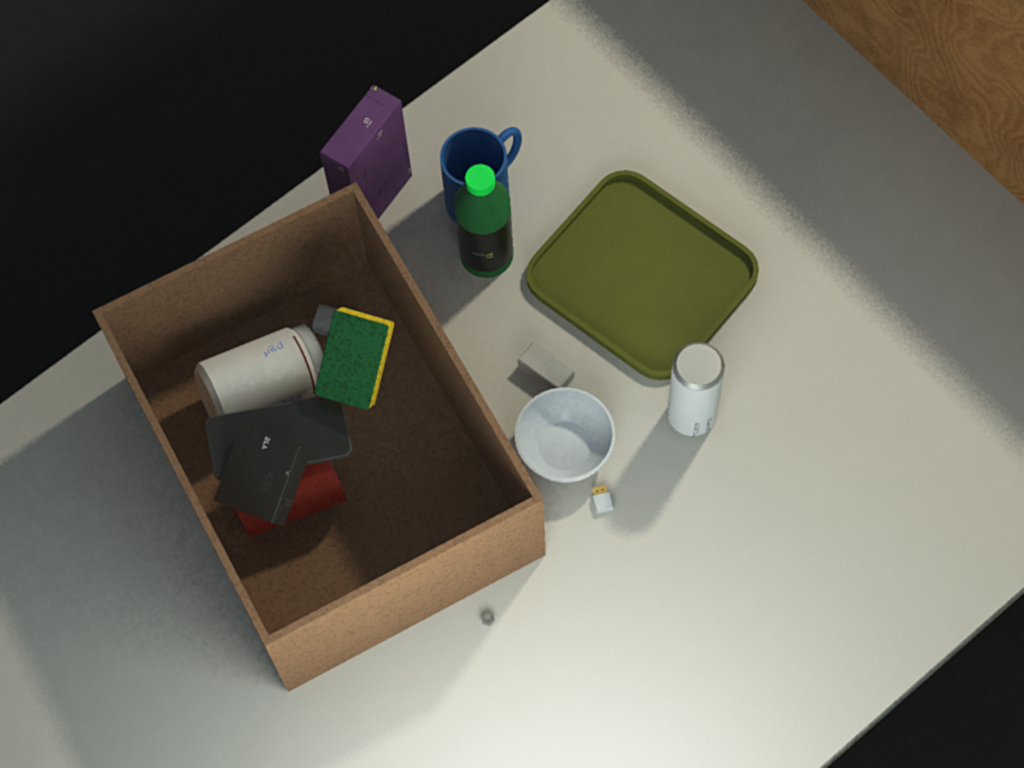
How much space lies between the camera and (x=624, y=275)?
226.6 centimetres

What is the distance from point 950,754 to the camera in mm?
2845

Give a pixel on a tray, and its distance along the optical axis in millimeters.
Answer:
(641, 273), 2266 millimeters

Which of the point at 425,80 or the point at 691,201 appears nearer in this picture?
the point at 691,201

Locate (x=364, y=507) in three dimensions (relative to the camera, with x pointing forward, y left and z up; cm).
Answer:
(216.8, 15.5, -13.0)

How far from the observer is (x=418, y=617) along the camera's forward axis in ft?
6.90

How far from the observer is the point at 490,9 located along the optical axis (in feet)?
9.25

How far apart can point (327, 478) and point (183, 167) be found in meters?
0.64

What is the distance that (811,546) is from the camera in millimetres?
2140

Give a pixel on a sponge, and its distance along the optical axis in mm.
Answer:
(354, 358), 2076 mm

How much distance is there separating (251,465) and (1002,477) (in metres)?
0.78

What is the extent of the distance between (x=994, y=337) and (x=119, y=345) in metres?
0.94

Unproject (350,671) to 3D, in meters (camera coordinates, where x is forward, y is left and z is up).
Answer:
(2.102, 0.165, -0.294)

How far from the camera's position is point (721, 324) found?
7.332 feet

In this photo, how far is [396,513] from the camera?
2164 millimetres

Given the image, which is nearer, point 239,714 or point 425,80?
point 239,714

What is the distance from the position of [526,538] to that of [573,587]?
99mm

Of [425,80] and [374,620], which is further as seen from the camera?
[425,80]

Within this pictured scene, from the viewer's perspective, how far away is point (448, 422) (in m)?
2.20
